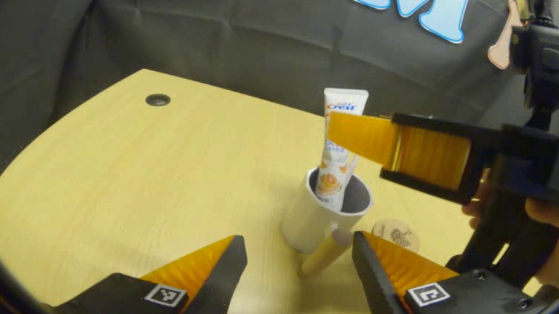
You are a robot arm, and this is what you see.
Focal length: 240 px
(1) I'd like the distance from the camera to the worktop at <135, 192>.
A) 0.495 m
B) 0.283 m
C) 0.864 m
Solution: B
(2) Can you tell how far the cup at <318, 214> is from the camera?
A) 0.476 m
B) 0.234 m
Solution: B
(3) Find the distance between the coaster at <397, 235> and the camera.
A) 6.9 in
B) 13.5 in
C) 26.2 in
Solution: B
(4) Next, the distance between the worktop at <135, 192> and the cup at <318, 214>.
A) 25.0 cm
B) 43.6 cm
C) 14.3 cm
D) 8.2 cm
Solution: A
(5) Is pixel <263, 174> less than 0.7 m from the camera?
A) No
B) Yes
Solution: B
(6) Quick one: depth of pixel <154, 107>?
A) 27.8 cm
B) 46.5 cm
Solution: B
